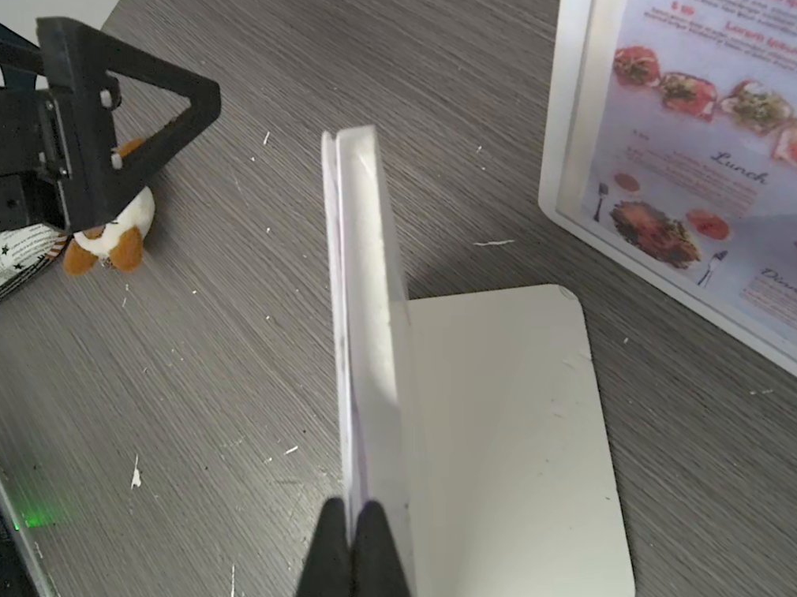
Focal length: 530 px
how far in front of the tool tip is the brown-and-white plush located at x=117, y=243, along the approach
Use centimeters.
28.0 centimeters.
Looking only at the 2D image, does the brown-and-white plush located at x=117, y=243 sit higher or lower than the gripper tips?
Higher.
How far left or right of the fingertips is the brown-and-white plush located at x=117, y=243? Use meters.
Left 0.189 meters.
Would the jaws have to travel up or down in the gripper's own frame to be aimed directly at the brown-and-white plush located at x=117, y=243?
Down.
